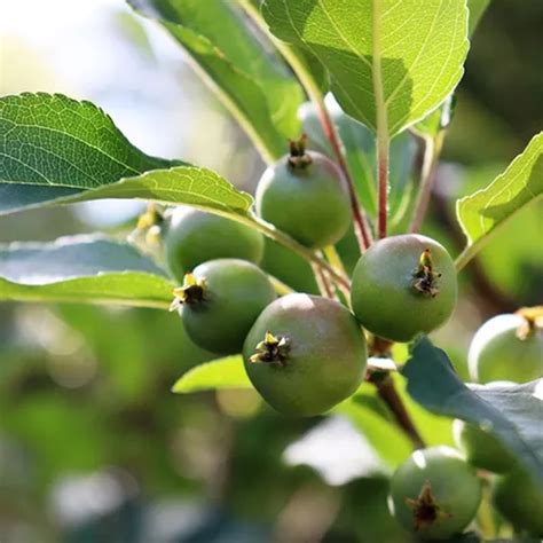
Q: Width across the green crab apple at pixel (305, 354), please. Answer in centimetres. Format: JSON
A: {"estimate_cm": 2.4}
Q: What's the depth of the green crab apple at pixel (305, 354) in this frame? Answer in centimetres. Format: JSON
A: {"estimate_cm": 29.9}
